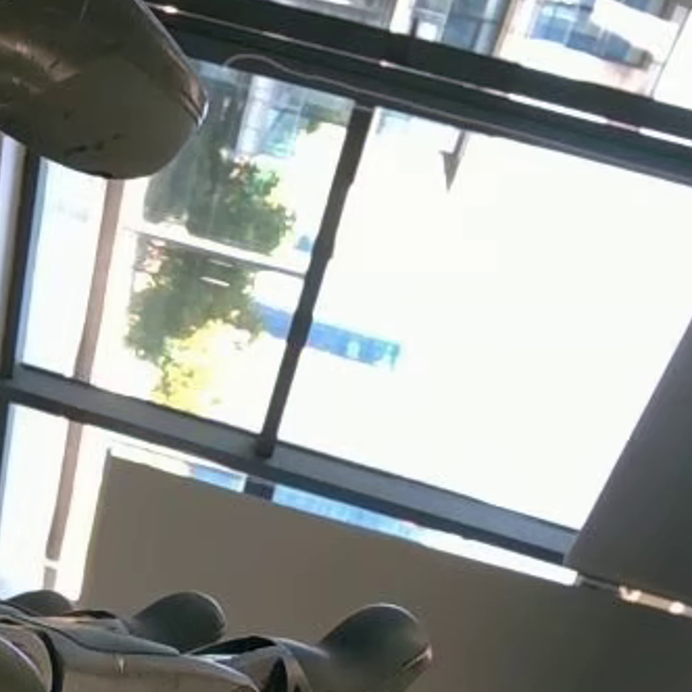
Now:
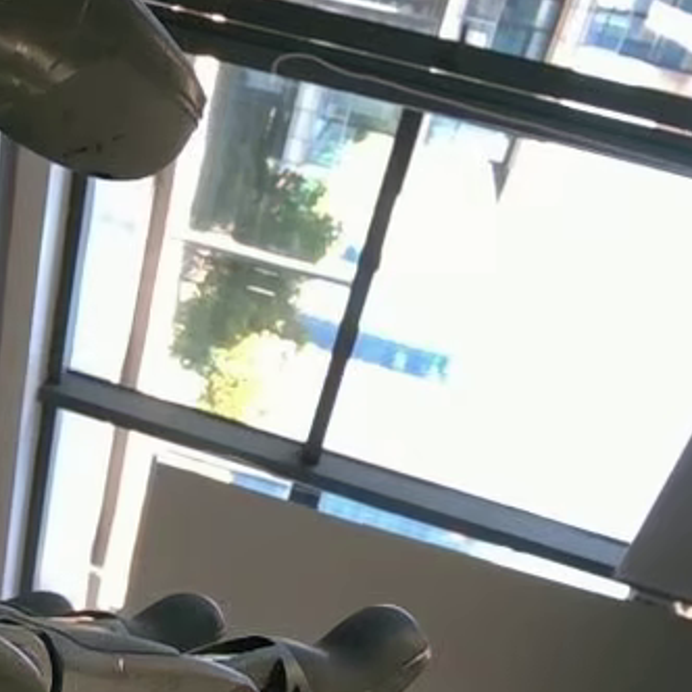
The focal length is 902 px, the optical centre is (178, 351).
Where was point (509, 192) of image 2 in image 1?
[460, 183]
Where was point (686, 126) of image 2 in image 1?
[630, 120]
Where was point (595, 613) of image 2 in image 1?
[544, 600]
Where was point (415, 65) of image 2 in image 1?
[367, 59]
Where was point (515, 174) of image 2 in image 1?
[465, 165]
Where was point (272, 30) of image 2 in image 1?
[224, 22]
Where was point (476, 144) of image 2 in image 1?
[427, 135]
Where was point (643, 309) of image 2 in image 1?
[589, 300]
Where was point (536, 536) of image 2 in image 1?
[487, 524]
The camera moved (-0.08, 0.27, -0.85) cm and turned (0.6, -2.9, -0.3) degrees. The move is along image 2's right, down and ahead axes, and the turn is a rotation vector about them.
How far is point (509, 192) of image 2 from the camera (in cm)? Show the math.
Same point in image 1: (460, 183)
Lens distortion: small
Without the rotation = (460, 183) rotated by (-0.6, 2.9, 0.3) degrees = (511, 192)
Parallax in x = 511 − 509 = 2 px, too small to triangulate
Estimated depth ≈ 223.5 cm
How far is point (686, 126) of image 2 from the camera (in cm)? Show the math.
Same point in image 1: (630, 120)
Lens distortion: small
Without the rotation = (630, 120) rotated by (-0.6, 2.9, 0.3) degrees = (689, 126)
Parallax in x = 689 − 686 = 3 px, too small to triangulate
Estimated depth ≈ 207.6 cm
